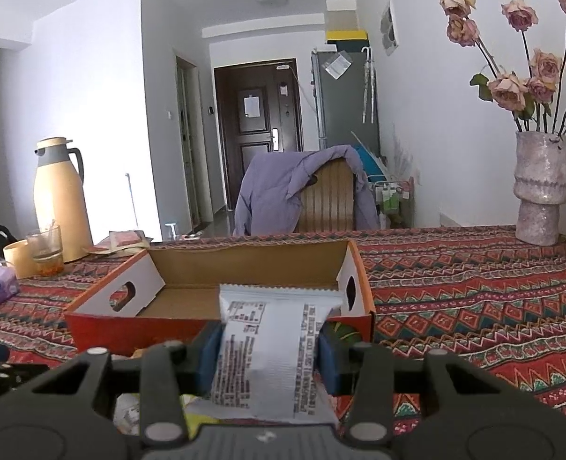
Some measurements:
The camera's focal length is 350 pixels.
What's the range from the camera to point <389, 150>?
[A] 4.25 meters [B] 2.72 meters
[B]
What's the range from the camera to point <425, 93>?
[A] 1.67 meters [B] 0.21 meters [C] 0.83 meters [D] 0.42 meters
[A]
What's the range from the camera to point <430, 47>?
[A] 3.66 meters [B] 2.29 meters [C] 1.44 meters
[C]
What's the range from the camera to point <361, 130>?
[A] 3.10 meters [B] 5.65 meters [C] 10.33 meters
[A]
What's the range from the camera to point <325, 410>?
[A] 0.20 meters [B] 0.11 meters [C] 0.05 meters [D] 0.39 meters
[B]
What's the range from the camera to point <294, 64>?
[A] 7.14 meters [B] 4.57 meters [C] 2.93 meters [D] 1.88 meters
[B]
